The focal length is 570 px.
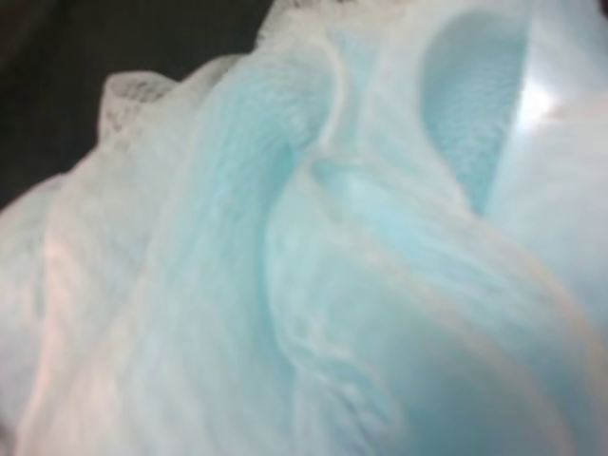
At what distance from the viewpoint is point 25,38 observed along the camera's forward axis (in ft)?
0.43

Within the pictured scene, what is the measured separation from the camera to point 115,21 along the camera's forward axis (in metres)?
0.13

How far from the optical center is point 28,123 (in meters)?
0.13

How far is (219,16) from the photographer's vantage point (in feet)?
0.45

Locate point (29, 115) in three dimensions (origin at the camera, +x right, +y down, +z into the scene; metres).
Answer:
(-0.063, -0.027, 0.134)

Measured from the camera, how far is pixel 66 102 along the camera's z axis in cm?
13.4

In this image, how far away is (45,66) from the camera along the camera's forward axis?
133 millimetres

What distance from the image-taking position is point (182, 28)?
135 mm

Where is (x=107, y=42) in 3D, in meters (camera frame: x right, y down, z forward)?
(-0.045, -0.044, 0.134)

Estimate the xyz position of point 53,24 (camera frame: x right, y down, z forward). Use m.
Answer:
(-0.057, -0.048, 0.133)

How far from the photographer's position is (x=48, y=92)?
134mm

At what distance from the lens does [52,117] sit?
13.5 cm
